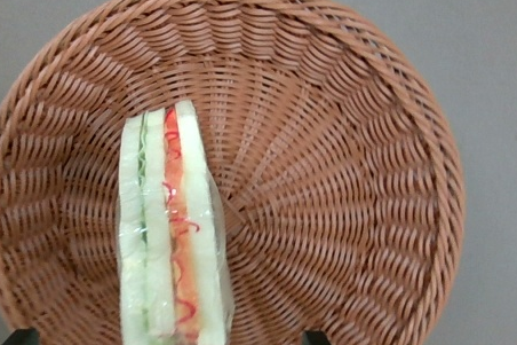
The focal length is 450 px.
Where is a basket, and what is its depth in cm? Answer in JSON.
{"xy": [334, 165], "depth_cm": 29.8}
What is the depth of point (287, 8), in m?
0.238
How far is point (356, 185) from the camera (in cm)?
30.2
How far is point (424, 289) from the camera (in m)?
0.271
